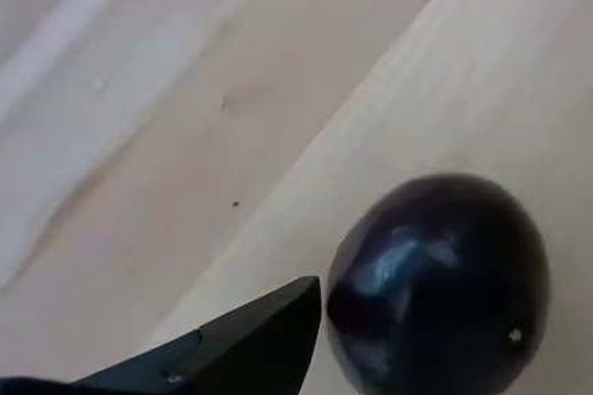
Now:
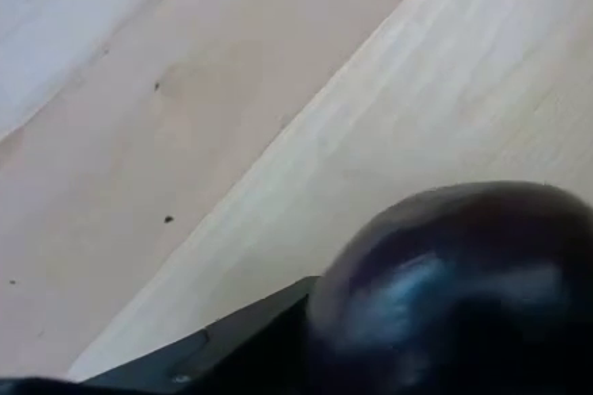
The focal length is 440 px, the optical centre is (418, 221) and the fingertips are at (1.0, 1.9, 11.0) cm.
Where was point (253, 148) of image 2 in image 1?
[296, 147]
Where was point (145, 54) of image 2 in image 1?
[214, 80]
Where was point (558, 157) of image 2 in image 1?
[531, 141]
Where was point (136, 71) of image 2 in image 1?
[207, 92]
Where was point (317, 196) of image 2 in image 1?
[345, 181]
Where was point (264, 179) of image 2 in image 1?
[305, 170]
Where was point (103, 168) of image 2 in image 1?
[186, 167]
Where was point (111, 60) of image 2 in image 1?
[190, 85]
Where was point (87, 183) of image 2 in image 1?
[175, 179]
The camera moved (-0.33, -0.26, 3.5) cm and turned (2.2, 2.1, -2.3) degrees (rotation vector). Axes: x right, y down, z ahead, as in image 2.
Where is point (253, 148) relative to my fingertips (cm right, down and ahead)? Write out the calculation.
In image 1: (296, 147)
Lens distortion: small
With the camera's turn undone = (296, 147) rotated by (-2.2, -2.1, 2.3) degrees = (282, 158)
Disparity in x = 282 - 253 = 29 px
Pixels from centre = 282 - 418 = -136 px
Depth = (focal length · move right - pixels from centre · move ahead) / disparity = (440 · (-0.33) - (-136) · 3.5) / 29 = (-145.2 - (-476)) / 29 = 330.8 / 29 = 11.4 cm
Right of the camera = (x - centre x) · depth / focal length = (253 - 418) · 11.4 / 440 = -4.3 cm
Down from the camera = (y - centre y) · depth / focal length = (148 - 221) · 11.4 / 440 = -1.9 cm
From the fingertips = (right, down, depth) - fingertips = (-4.3, -1.9, 11.4) - (1.0, 1.9, 11.0) = (-5.3, -3.8, 0.4) cm
Between the fingers? no
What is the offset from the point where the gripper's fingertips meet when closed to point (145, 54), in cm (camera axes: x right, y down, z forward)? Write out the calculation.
In image 1: (214, 80)
Lens distortion: small
With the camera's turn undone = (214, 80) rotated by (-2.2, -2.1, 2.3) degrees = (202, 88)
Disparity in x = 202 - 145 = 57 px
Pixels from centre = 202 - 418 = -216 px
Depth = (focal length · move right - pixels from centre · move ahead) / disparity = (440 · (-0.33) - (-216) · 3.5) / 57 = (-145.2 - (-756)) / 57 = 610.8 / 57 = 10.7 cm
Right of the camera = (x - centre x) · depth / focal length = (145 - 418) · 10.7 / 440 = -6.6 cm
Down from the camera = (y - centre y) · depth / focal length = (54 - 221) · 10.7 / 440 = -4.1 cm
From the fingertips = (right, down, depth) - fingertips = (-6.6, -4.1, 10.7) - (1.0, 1.9, 11.0) = (-7.6, -6.0, -0.3) cm
Between the fingers? no
